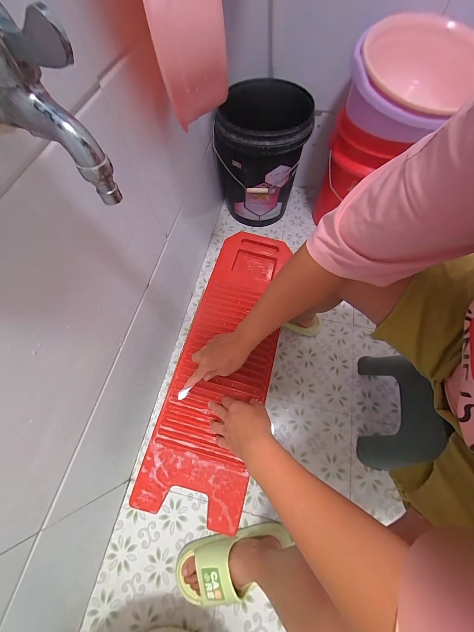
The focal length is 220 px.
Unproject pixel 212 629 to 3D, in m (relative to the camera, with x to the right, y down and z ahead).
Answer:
(-0.055, 0.720, 0.510)

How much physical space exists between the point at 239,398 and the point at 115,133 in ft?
1.679

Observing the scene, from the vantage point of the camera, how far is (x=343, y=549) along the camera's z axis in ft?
0.641

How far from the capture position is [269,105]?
80.2 cm

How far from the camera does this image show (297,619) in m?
0.293

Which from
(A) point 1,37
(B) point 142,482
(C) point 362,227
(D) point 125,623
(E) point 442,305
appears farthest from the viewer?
(D) point 125,623

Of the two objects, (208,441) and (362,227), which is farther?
(208,441)

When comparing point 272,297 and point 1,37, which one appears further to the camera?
point 272,297

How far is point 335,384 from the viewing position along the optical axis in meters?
0.721

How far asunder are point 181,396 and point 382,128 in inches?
32.12

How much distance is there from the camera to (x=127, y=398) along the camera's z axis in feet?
2.253

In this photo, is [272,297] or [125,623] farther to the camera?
[125,623]

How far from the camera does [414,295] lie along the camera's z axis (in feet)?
1.063

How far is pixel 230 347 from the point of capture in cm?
37.7

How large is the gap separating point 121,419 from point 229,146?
0.925 m

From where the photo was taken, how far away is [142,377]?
71.8 cm

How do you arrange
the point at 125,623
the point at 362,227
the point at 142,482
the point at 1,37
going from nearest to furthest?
the point at 1,37 < the point at 362,227 < the point at 142,482 < the point at 125,623

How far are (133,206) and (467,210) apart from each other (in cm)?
52.0

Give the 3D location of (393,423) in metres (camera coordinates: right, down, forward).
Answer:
(0.473, 0.326, 0.674)

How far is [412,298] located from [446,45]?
2.627 feet

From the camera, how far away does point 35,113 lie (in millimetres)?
132

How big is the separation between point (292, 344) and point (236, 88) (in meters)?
0.928

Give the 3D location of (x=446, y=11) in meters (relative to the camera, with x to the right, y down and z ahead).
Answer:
(0.537, -0.781, 0.569)
